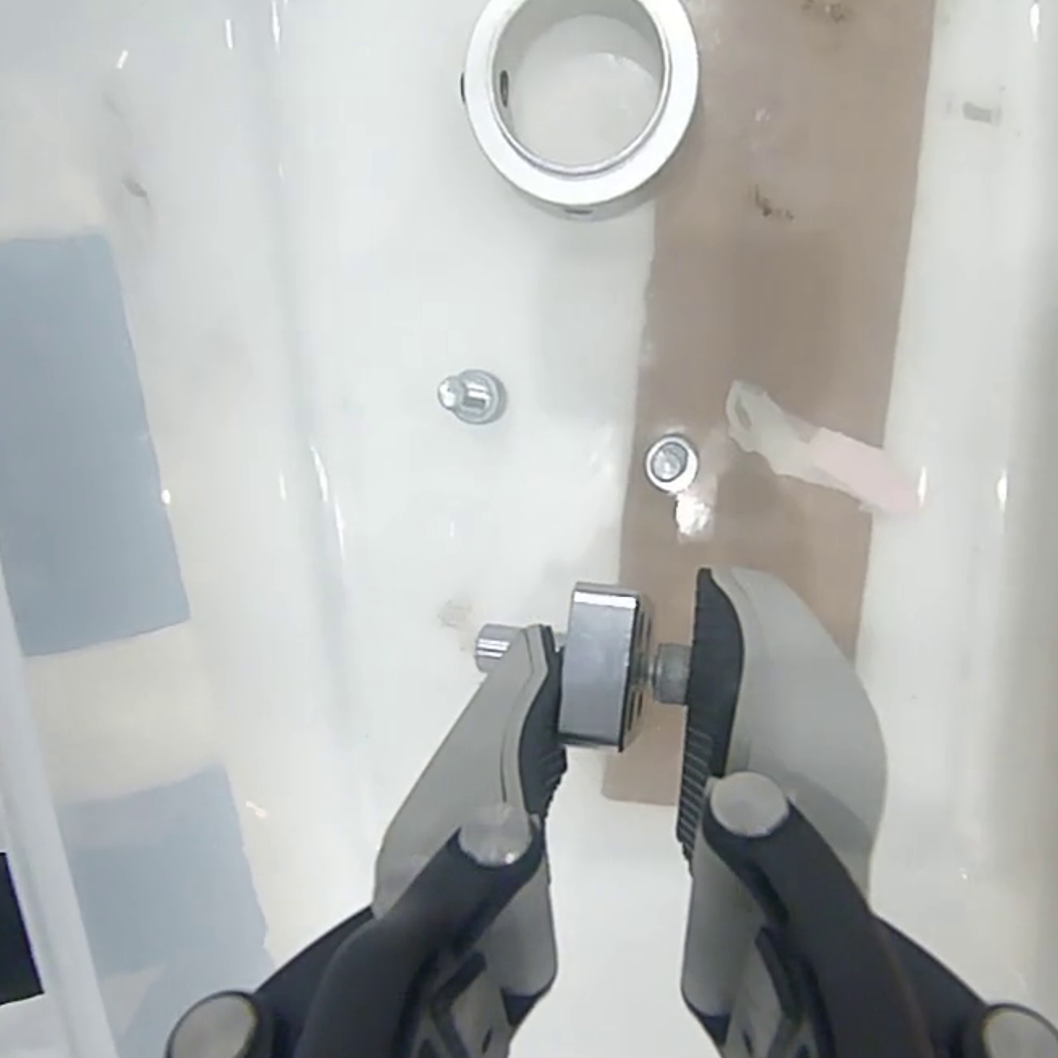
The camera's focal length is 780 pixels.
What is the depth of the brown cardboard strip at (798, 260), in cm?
17.5
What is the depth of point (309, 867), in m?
0.227
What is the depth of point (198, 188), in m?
0.179
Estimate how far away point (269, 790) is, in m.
0.222
